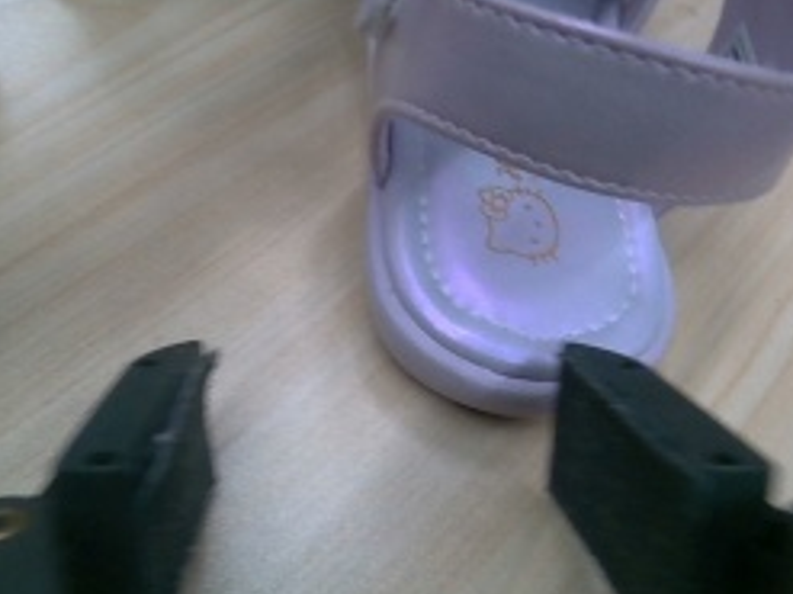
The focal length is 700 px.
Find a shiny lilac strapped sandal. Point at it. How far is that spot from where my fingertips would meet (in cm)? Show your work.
Where the fingertips would meet: pixel (374, 396), depth ≈ 11.4 cm
Shiny lilac strapped sandal: pixel (557, 126), depth ≈ 8.1 cm
Ahead = object depth - fingertip depth = 8.1 - 11.4 = -3.3 cm
Right of the fingertips ≈ 1.9 cm
Down from the fingertips ≈ -3.4 cm
Straight-line distance = √(ahead² + right² + down²) = √((-3.3)² + 1.9² + (-3.4)²) = 5.1 cm
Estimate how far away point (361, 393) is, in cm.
12.2
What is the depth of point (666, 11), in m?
0.191
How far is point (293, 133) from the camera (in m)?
0.154
